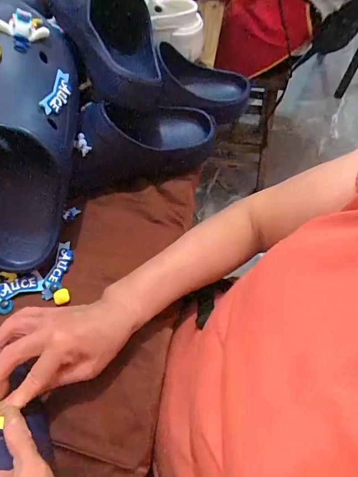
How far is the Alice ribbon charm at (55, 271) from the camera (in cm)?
41.4
